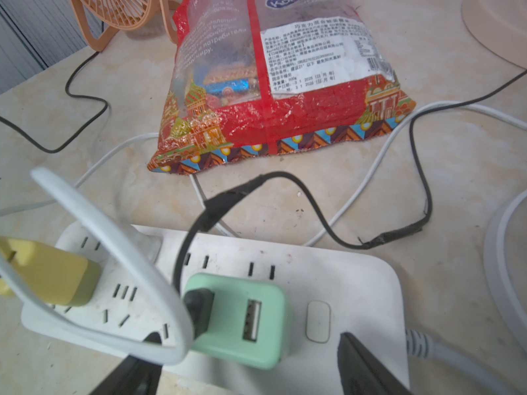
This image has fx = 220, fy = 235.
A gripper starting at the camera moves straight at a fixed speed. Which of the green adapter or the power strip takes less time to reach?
the green adapter
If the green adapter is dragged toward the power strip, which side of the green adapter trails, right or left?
left
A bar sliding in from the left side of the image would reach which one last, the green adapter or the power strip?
the power strip
